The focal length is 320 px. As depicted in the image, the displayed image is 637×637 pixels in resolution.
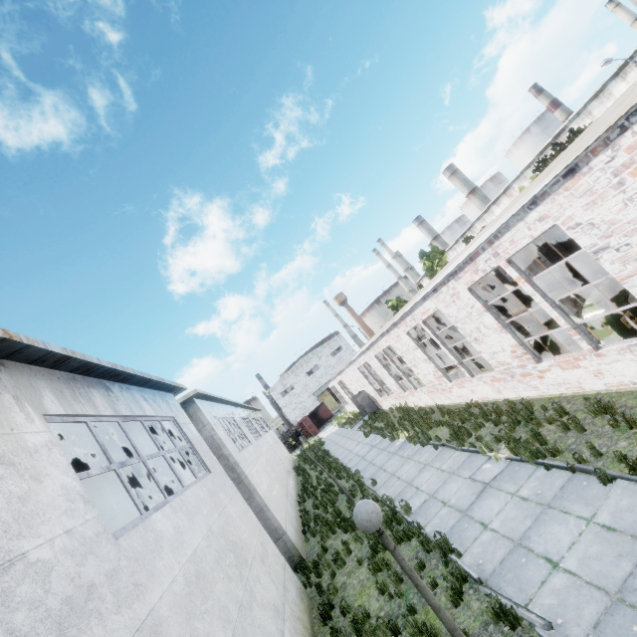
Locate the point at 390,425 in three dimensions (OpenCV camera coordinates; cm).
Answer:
(449, 666, 1983)

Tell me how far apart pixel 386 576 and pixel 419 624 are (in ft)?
7.83

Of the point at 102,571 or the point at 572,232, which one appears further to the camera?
the point at 572,232

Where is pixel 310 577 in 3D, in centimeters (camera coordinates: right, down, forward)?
(-29, 888, 1091)

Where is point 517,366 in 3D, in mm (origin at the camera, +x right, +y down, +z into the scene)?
(6697, 1628, 10742)

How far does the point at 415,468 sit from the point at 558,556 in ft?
24.5

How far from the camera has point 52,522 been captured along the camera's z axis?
360cm

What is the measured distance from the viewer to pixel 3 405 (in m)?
4.10

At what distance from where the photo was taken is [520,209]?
284 inches

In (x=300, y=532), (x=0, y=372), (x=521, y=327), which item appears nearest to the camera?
(x=0, y=372)

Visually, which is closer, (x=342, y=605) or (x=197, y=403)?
(x=342, y=605)

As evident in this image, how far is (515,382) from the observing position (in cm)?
1134

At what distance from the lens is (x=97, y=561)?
3.78m

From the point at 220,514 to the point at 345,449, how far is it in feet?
60.8

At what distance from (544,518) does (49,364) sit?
9712 mm

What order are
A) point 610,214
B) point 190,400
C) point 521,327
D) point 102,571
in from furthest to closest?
1. point 521,327
2. point 190,400
3. point 610,214
4. point 102,571

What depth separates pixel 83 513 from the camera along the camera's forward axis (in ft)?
13.4

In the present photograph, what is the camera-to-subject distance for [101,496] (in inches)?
401

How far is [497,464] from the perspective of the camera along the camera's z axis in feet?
29.6

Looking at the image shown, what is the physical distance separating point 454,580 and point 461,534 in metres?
1.59

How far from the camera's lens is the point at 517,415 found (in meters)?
10.0

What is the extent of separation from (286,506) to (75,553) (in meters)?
14.6

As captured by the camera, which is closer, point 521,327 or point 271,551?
point 271,551
